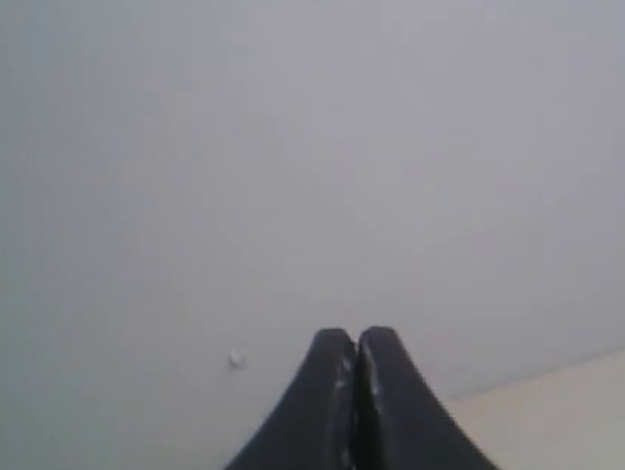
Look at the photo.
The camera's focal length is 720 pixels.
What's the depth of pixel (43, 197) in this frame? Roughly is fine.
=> Estimated at 84 centimetres.
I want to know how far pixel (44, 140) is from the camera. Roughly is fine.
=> Looks like 80 centimetres.
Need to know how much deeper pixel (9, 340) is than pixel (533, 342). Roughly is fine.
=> 21 centimetres more distance.
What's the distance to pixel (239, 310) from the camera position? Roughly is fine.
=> It's roughly 82 centimetres from the lens.
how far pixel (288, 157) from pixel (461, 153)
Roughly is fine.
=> roughly 17 centimetres
